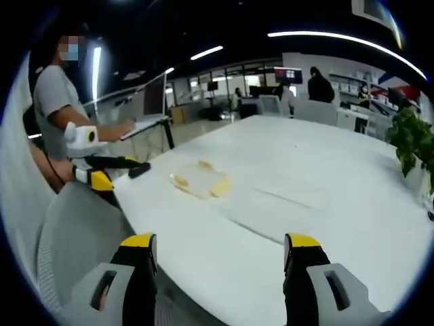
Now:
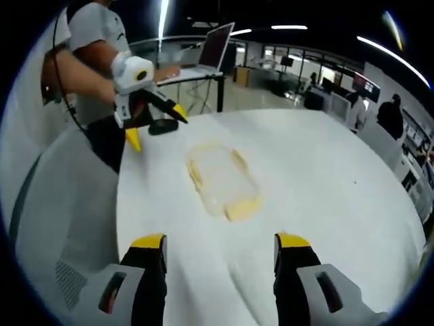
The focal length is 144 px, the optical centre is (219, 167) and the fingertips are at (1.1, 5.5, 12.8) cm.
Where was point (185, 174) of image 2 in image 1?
[172, 188]
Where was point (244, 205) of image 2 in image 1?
[221, 185]
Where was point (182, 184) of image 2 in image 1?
[172, 194]
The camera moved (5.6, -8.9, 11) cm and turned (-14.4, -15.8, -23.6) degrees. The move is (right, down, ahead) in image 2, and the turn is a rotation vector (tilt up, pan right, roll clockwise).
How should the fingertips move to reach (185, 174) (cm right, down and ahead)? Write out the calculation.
Same point in image 1: (172, 188)
Lens distortion: small
Corrected for the turn = (172, 188) rotated by (14.4, 15.8, 23.6) degrees = (215, 140)
Shift in y = 140 - 174 = -34 px
Pixels from centre = 140 - 167 = -27 px
Depth = (focal length · move down - pixels from centre · move ahead) / shift = (144 · (-8.9) - (-27) · 11) / (-34) = (-1281.6 - (-297)) / (-34) = -984.6 / (-34) = 29.0 cm
Right of the camera ≈ -7.0 cm
Down from the camera ≈ 1.6 cm
Offset = (right, down, depth) - fingertips = (-7.0, 1.6, 29.0) - (1.1, 5.5, 12.8) = (-8.1, -3.9, 16.2) cm
Between the fingers? no
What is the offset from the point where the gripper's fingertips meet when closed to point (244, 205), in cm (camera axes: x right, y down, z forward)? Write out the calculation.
Same point in image 1: (221, 185)
Lens distortion: small
Corrected for the turn = (221, 185) rotated by (14.4, 15.8, 23.6) degrees = (261, 157)
Shift in y = 157 - 205 = -48 px
Pixels from centre = 157 - 167 = -10 px
Depth = (focal length · move down - pixels from centre · move ahead) / shift = (144 · (-8.9) - (-10) · 11) / (-48) = (-1281.6 - (-110)) / (-48) = -1171.6 / (-48) = 24.4 cm
Right of the camera ≈ 4.4 cm
Down from the camera ≈ 6.8 cm
Offset = (right, down, depth) - fingertips = (4.4, 6.8, 24.4) - (1.1, 5.5, 12.8) = (3.3, 1.3, 11.6) cm
Between the fingers? no
